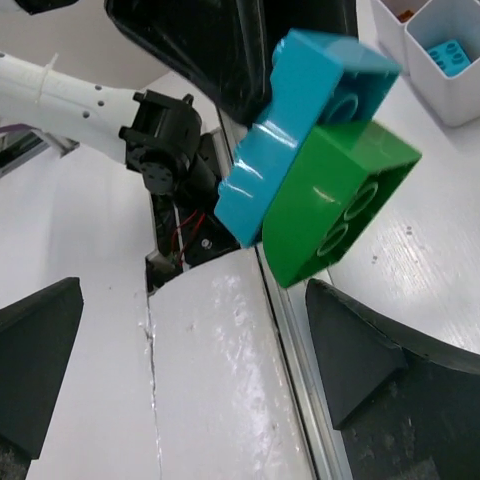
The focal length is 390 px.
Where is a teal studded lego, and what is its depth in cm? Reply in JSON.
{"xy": [449, 55], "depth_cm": 38.5}
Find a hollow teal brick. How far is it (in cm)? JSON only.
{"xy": [329, 80], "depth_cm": 9.3}
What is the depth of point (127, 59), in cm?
66.1
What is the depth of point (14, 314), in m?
0.104
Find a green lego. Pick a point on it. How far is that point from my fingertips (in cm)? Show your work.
Where the fingertips would meet: at (192, 287), depth ≈ 14.9 cm
Green lego: at (349, 167), depth ≈ 9.4 cm
Forward = object depth - fingertip depth = 9.4 - 14.9 = -5.5 cm
Right of the fingertips ≈ 4.0 cm
Down from the fingertips ≈ -3.6 cm
Total distance = √(forward² + right² + down²) = √((-5.5)² + 4.0² + (-3.6)²) = 7.7 cm
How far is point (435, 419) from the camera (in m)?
0.063
